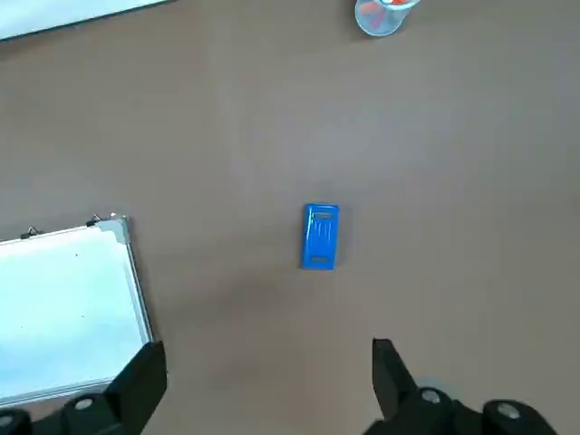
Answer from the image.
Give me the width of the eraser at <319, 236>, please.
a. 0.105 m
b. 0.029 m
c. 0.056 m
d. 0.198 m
c
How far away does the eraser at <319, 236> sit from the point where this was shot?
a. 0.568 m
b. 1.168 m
a
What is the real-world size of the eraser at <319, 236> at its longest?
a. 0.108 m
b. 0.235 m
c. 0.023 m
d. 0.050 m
a
